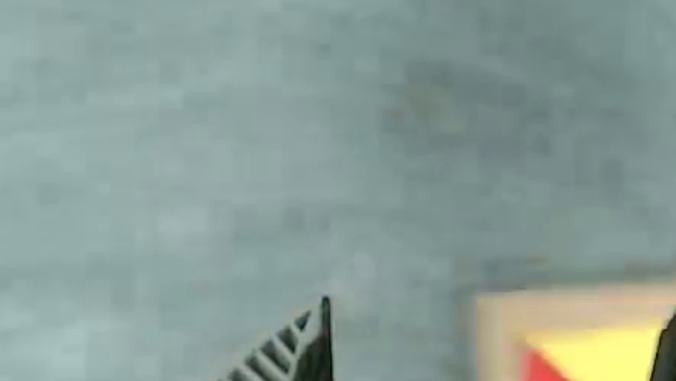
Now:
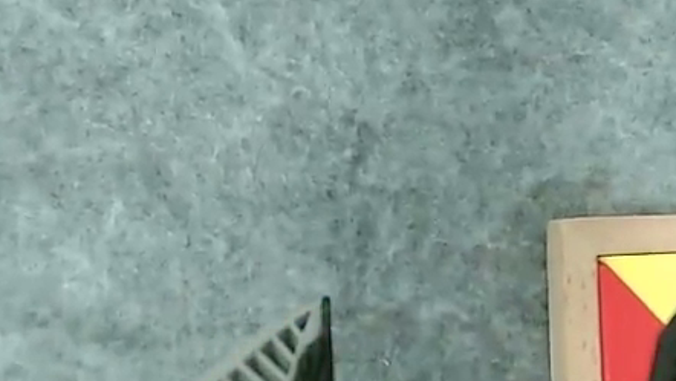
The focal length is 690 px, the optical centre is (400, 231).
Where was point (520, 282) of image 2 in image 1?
[450, 356]
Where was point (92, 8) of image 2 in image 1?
[45, 122]
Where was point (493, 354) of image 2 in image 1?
out of view
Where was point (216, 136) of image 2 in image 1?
[164, 235]
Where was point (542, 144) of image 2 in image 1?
[479, 228]
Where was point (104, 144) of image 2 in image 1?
[64, 247]
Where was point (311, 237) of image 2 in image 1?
[254, 322]
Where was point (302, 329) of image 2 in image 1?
on the gripper
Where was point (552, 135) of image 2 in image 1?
[490, 219]
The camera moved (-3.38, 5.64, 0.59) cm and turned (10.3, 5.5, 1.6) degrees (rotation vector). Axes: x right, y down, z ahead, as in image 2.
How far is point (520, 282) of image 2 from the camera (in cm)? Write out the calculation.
In image 1: (450, 356)
Lens distortion: small
Corrected for the turn = (450, 356) rotated by (-10.3, -5.5, -1.6) degrees = (390, 489)
Disparity in y = 489 - 282 = 207 px
Pixels from centre = 489 - 231 = 258 px
Depth = (focal length * move down - pixels from centre * move ahead) / disparity = (690 * 5.64 - 258 * 0.59) / 207 = (3891.6 - 152.22) / 207 = 3739.38 / 207 = 18.1 cm
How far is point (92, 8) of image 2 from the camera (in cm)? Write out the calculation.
In image 1: (45, 122)
Lens distortion: small
Corrected for the turn = (45, 122) rotated by (-10.3, -5.5, -1.6) degrees = (-40, 256)
Disparity in y = 256 - 8 = 248 px
Pixels from centre = 256 - 231 = 25 px
Depth = (focal length * move down - pixels from centre * move ahead) / disparity = (690 * 5.64 - 25 * 0.59) / 248 = (3891.6 - 14.75) / 248 = 3876.85 / 248 = 15.6 cm
